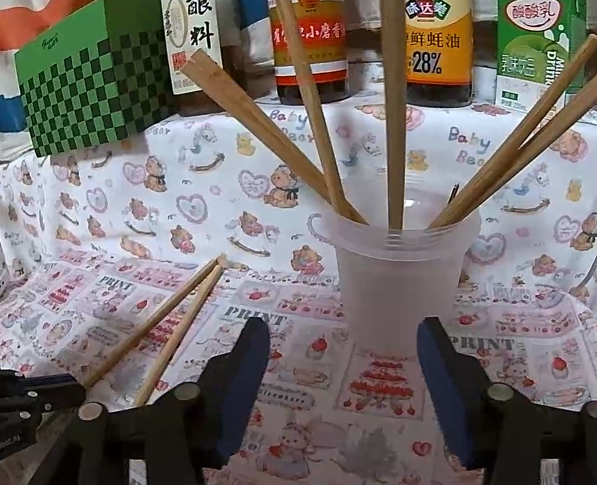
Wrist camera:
Operator: How far does the camera sit from point [366, 274] in centimetres? Just the number.
Robot: 18.7
Operator: Point to the green checkered box, then give the depth in centimetres. Don't guess: give can't see it if it isn't shown.
Robot: [91, 80], 24.3 cm
Operator: What's the depth to point [61, 267] in centimetres? Just the number.
Robot: 37.8
Operator: Locate the cup with one point. Don't guess: give can't see it if it isn't shown.
Robot: [401, 272]
Operator: Any green milk carton in view? (yes/no)
Robot: Yes.
